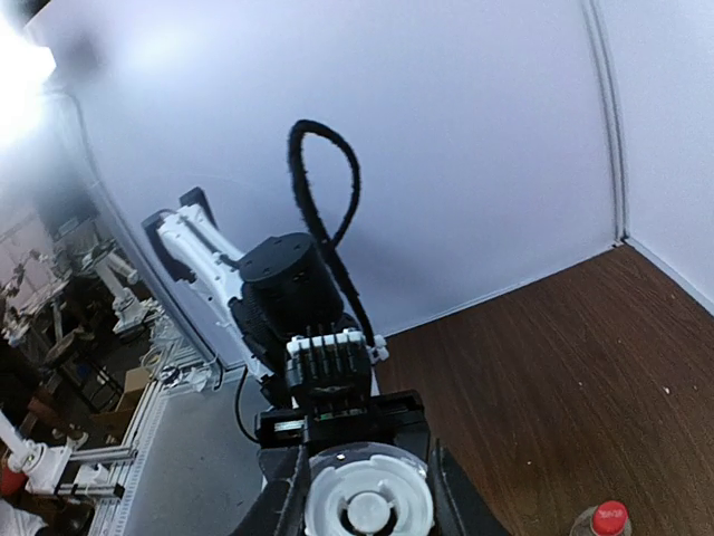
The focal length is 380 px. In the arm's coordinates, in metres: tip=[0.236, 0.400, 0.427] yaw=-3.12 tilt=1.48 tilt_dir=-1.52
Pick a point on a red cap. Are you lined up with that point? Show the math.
Red cap: pixel (610, 516)
Where the gripper would land if lowered vertically: (368, 468)
Gap right in the image ≈ 0.122 m
Gap up in the image ≈ 0.035 m, after correcting for the viewing angle (in raw pixels, the point is below the landing spot)
Image right, in the arm's axes = (cos(yaw), sin(yaw)) = (cos(-3.12), sin(-3.12)) = (-1.000, -0.022)
Image up, in the arm's axes = (-sin(yaw), cos(yaw)) = (0.022, -1.000)
Move = gap right · image right + gap up · image up = 0.122 · (-1.000, -0.022) + 0.035 · (0.022, -1.000) = (-0.121, -0.038) m
Target = tip + move = (0.236, 0.400) + (-0.121, -0.038) = (0.115, 0.362) m
Distance to move = √((-0.121)² + (-0.038)²) = 0.127 m
Lined up (within 0.02 m)? 0.127 ≥ 0.02, so no
